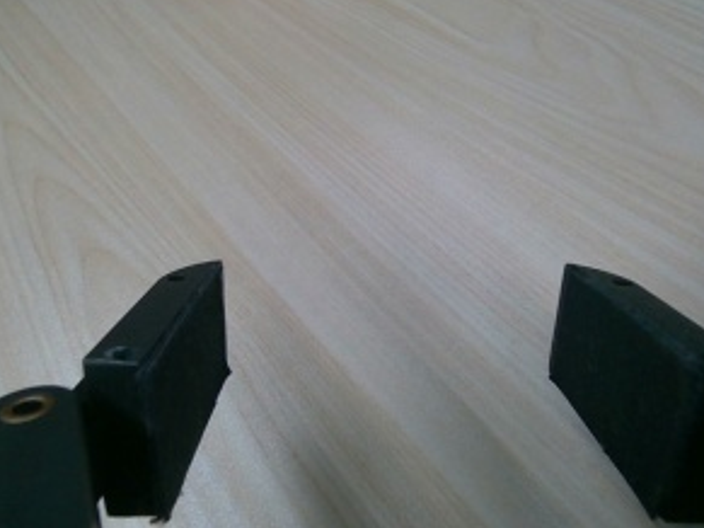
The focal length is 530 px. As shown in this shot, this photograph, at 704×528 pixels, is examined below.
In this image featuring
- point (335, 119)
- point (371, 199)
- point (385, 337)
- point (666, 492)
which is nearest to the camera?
point (666, 492)

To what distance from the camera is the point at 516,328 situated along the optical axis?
0.444ft

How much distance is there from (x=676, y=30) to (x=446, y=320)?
0.148 metres

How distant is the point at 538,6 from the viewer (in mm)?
209

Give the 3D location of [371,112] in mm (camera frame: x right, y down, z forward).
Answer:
(7, -53, 184)

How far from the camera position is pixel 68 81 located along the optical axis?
0.692 ft

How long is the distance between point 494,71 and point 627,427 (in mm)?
146

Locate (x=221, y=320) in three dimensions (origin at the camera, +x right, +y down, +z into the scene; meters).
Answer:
(-0.024, 0.010, 0.097)

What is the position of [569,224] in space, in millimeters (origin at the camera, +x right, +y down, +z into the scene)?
(62, -11, 151)

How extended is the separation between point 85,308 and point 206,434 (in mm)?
55

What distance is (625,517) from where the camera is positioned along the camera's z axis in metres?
0.110

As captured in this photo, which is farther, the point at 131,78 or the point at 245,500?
the point at 131,78

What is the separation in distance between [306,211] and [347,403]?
2.43 inches

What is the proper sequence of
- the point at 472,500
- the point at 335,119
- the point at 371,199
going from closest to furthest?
1. the point at 472,500
2. the point at 371,199
3. the point at 335,119

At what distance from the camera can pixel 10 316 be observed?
151 millimetres

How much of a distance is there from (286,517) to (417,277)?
68 millimetres

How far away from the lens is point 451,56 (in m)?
0.197

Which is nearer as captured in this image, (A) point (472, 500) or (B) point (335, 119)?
(A) point (472, 500)

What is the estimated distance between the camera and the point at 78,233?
16.6 centimetres

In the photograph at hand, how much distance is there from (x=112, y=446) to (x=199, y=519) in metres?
0.061

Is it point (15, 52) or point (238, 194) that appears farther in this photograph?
point (15, 52)

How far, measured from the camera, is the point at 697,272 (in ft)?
0.458

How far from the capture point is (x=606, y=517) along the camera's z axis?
111 mm
